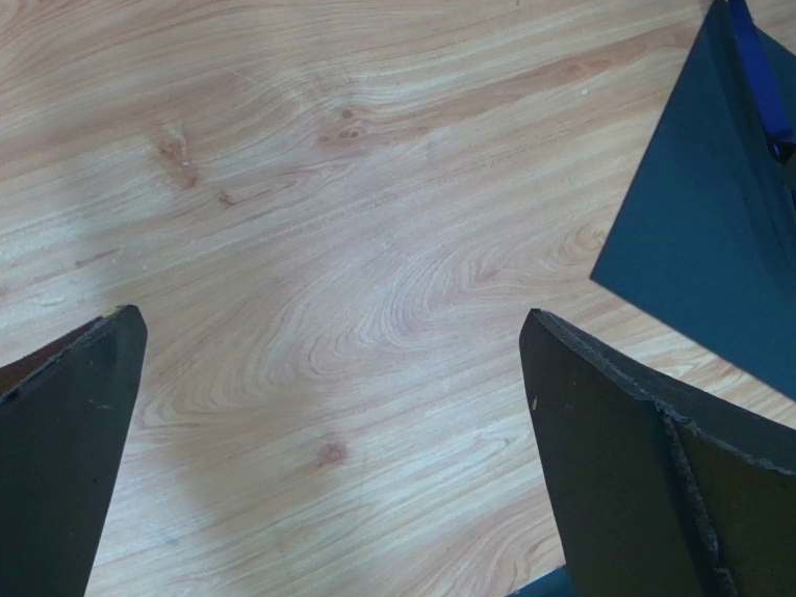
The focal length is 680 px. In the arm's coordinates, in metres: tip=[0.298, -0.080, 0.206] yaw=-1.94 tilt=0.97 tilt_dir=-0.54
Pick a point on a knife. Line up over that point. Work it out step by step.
Knife: pixel (763, 87)
Going straight down, the gripper lands at: (243, 305)
Offset right in the image ≈ 0.316 m
Offset up in the image ≈ 0.134 m
Image right, in the arm's axes = (cos(yaw), sin(yaw)) = (cos(-1.94), sin(-1.94)) = (-0.361, -0.933)
Image up, in the arm's axes = (-sin(yaw), cos(yaw)) = (0.933, -0.361)
Move = offset right * image right + offset up * image up = 0.316 * (-0.361, -0.933) + 0.134 * (0.933, -0.361) = (0.011, -0.343) m
Goal = tip + move = (0.298, -0.080) + (0.011, -0.343) = (0.309, -0.423) m
Distance to move = sqrt(0.011^2 + (-0.343)^2) = 0.343 m
Lined up before the move (within 0.02 m)? 0.343 >= 0.02, so no
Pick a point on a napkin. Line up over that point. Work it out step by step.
Napkin: pixel (708, 235)
Going straight down, the gripper lands at: (243, 305)
Offset right in the image ≈ 0.284 m
Offset up in the image ≈ 0.042 m
Image right, in the arm's axes = (cos(yaw), sin(yaw)) = (cos(-1.94), sin(-1.94)) = (-0.361, -0.933)
Image up, in the arm's axes = (-sin(yaw), cos(yaw)) = (0.933, -0.361)
Move = offset right * image right + offset up * image up = 0.284 * (-0.361, -0.933) + 0.042 * (0.933, -0.361) = (-0.063, -0.280) m
Goal = tip + move = (0.298, -0.080) + (-0.063, -0.280) = (0.235, -0.360) m
Distance to move = sqrt((-0.063)^2 + (-0.280)^2) = 0.287 m
Lined up before the move (within 0.02 m)? 0.287 >= 0.02, so no
